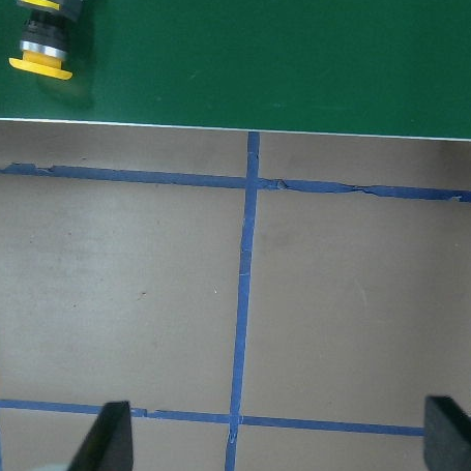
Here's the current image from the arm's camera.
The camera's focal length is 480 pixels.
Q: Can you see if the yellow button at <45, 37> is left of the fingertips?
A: Yep
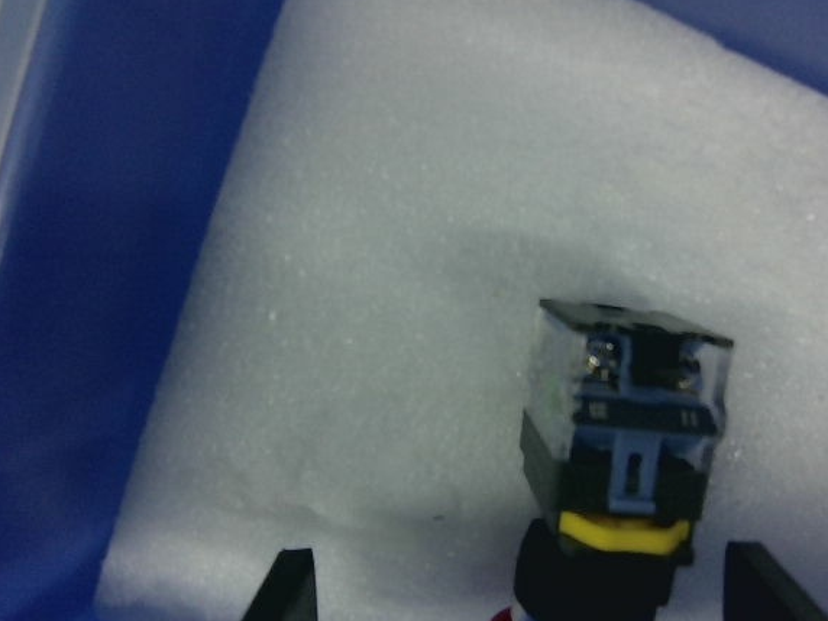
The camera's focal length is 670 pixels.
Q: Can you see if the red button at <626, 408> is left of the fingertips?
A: Nope
